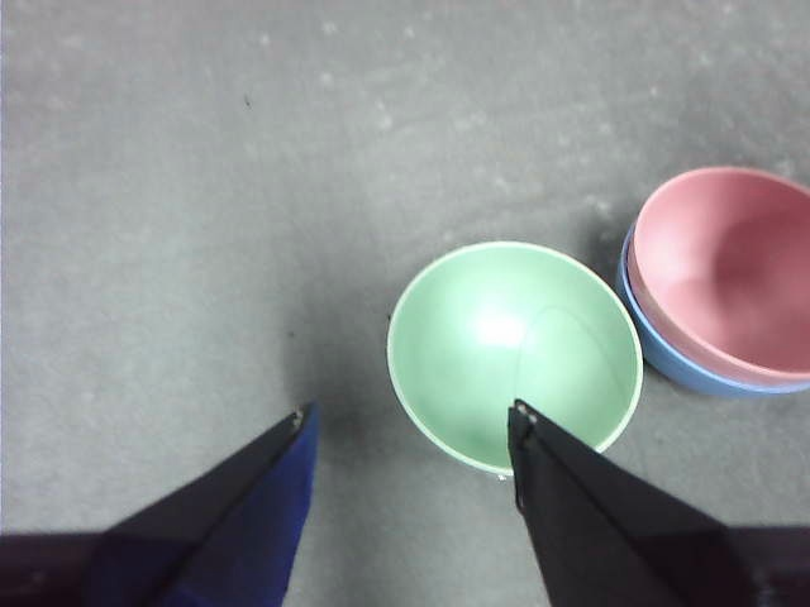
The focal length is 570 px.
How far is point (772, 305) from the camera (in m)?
0.400
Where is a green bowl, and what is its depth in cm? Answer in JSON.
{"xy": [513, 353], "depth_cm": 41.1}
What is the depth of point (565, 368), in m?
0.389
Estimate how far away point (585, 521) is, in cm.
8.3
